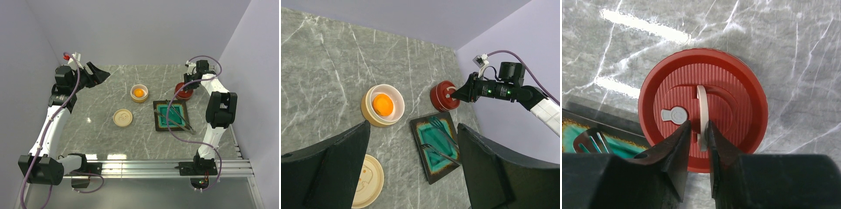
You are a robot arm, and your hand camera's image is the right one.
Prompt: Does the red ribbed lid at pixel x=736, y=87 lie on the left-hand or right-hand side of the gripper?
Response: The answer is right.

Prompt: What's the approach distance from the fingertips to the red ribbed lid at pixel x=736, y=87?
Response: About 2.6 cm along the axis.

